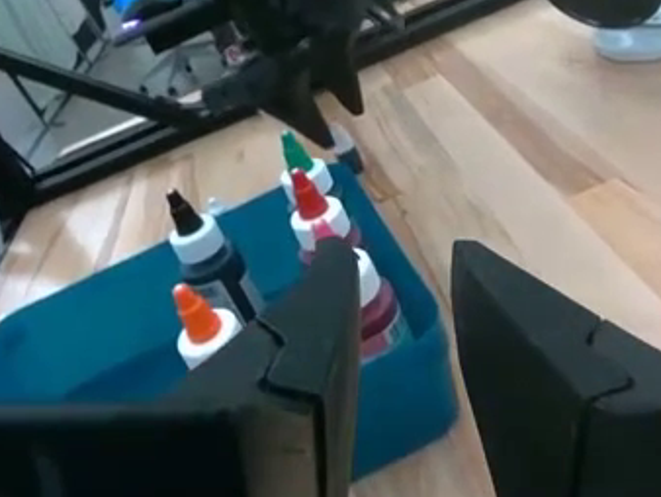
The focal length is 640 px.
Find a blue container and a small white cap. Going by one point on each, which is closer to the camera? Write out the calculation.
Blue container: at (83, 347), depth: about 42.3 cm
Small white cap: at (196, 247), depth: about 34.4 cm
Compare the depths: 34.4 < 42.3
Closer: small white cap
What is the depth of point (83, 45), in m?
4.69
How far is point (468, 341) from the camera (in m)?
0.10
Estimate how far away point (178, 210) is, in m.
0.34
